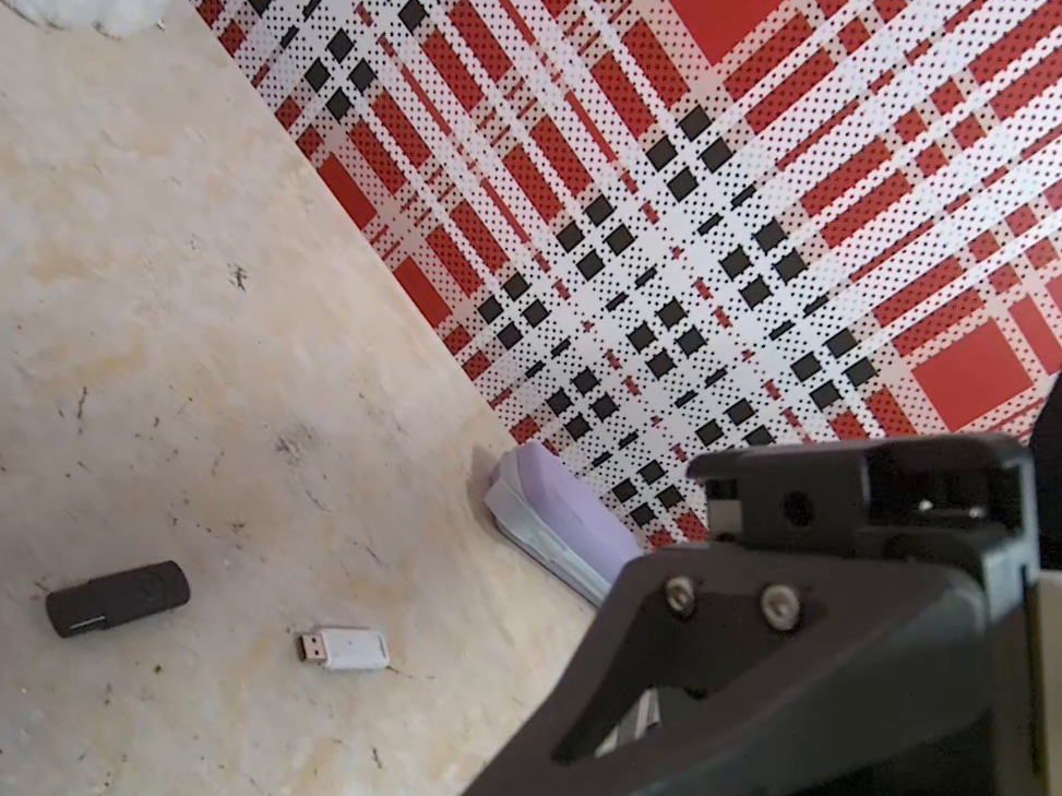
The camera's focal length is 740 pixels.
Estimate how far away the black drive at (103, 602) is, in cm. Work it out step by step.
Actual span ≈ 5.3 cm
Edges: (49, 618), (186, 579)
Apparent span = √((186 - 49)² + (618 - 579)²) = 142 px
Depth = focal length · actual span / apparent span = 740 · 5.3 / 142 = 27.6 cm
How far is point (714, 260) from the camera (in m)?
0.660
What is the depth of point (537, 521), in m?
0.553
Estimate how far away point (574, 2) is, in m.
0.616
